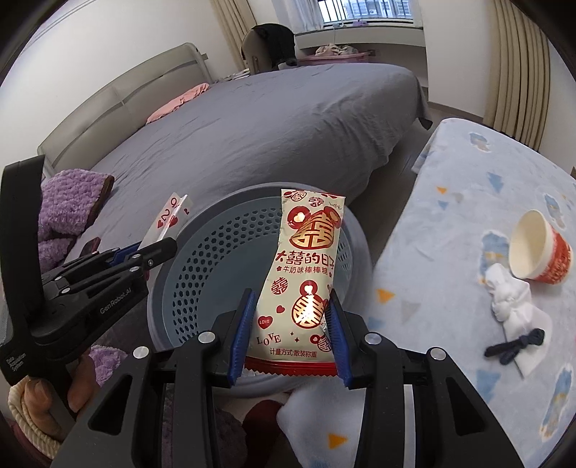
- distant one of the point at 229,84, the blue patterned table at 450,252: The point at 229,84.
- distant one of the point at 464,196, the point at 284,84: The point at 284,84.
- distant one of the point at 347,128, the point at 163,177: The point at 347,128.
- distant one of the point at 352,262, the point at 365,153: The point at 365,153.
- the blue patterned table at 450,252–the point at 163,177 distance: 52 centimeters.
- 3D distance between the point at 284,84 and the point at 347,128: 46 centimeters.
